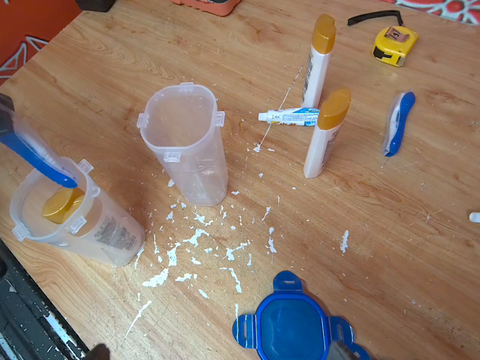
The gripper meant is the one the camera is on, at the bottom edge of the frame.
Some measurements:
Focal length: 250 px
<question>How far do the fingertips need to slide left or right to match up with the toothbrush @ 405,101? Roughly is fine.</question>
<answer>26 centimeters to the right</answer>
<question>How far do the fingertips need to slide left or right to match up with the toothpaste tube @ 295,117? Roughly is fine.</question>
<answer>11 centimeters to the right</answer>
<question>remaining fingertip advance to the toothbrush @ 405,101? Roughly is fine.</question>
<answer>32 centimeters</answer>
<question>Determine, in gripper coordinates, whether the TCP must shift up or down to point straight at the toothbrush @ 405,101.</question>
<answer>Up</answer>
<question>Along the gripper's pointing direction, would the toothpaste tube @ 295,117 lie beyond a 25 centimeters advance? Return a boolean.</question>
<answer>True</answer>
